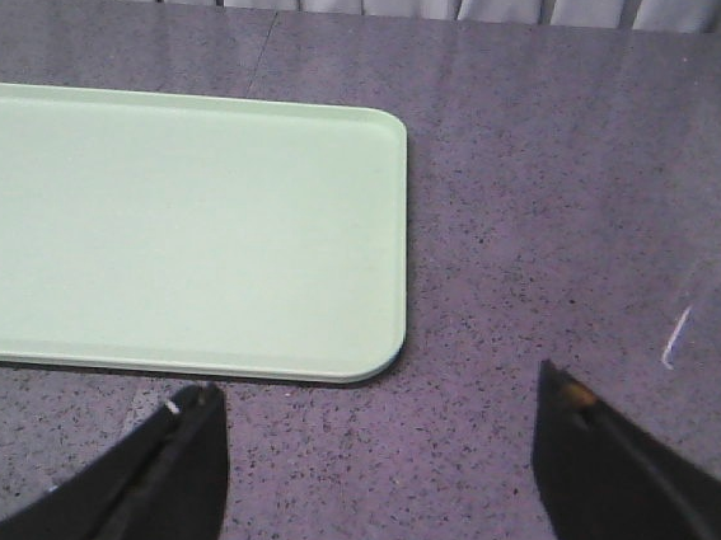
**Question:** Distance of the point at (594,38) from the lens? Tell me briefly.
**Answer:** From where the picture was taken, the point at (594,38) is about 64.1 centimetres away.

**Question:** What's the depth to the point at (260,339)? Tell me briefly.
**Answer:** The point at (260,339) is at a depth of 34.0 centimetres.

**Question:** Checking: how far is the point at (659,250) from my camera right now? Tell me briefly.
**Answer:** The point at (659,250) is at a depth of 40.8 centimetres.

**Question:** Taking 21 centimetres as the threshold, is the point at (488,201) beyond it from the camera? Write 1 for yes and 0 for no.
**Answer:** 1

